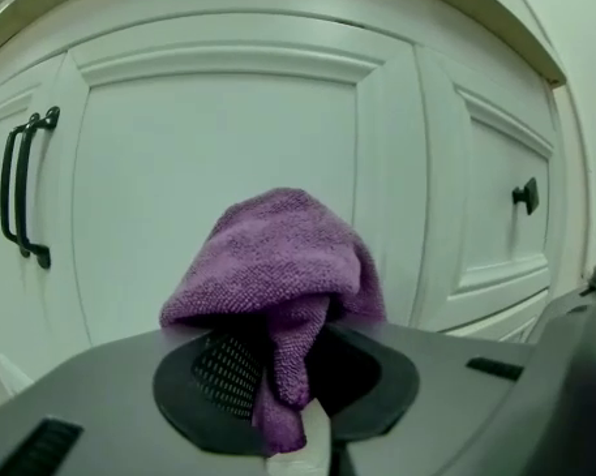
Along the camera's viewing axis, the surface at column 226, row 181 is ten centimetres out.
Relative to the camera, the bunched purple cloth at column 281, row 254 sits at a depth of eight centimetres.
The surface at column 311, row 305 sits eight centimetres from the camera.
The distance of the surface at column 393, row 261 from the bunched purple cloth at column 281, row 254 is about eight centimetres.
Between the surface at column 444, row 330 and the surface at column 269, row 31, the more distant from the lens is the surface at column 444, row 330.
